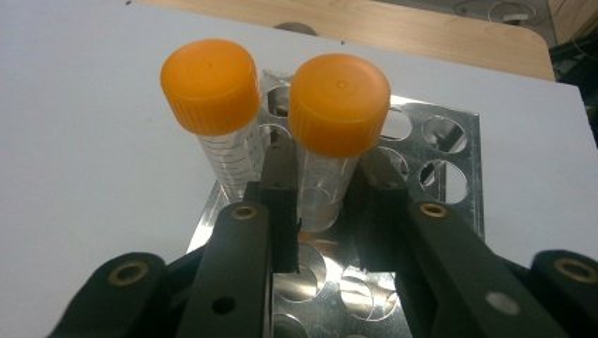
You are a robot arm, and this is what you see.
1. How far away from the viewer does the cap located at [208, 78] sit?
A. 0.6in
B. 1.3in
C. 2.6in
C.
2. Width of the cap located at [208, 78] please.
0.8in
